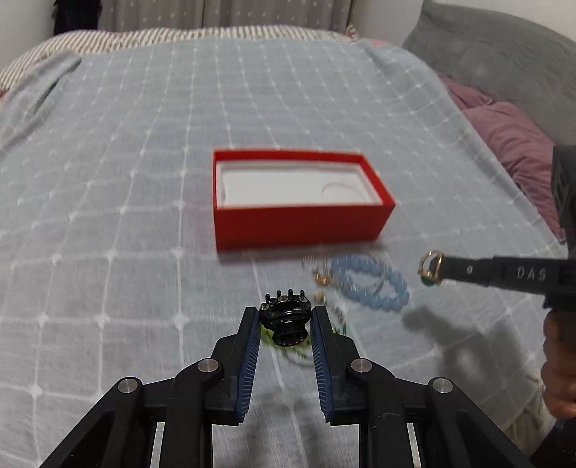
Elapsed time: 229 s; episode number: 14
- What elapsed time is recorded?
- The recorded elapsed time is 229 seconds.
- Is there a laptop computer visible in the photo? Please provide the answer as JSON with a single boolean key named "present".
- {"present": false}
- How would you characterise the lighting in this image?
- Soft, fairly bright indoor lighting.
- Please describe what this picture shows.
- A black gripper is positioned over a bed with a grey patterned cover, on which an open red box with a white interior and several pieces of beaded jewellery are placed, while another black device holding a small ring-like item extends from the right.
- How far does the camera sit from the bedspread at (143, 179), in centimeters? Format: JSON
- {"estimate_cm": 30}
